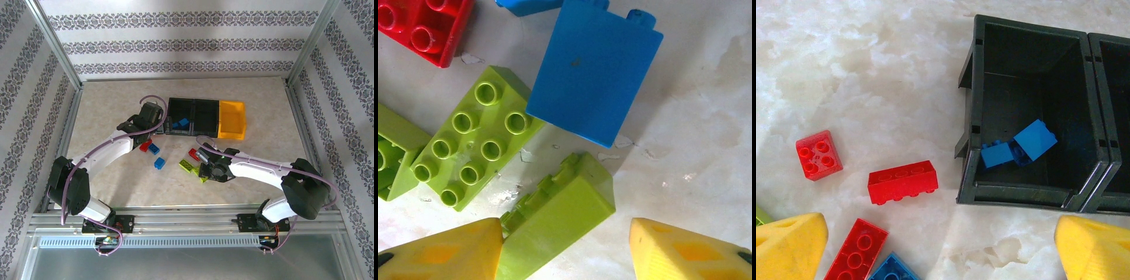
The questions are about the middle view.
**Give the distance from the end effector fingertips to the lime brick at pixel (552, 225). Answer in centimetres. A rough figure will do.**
1

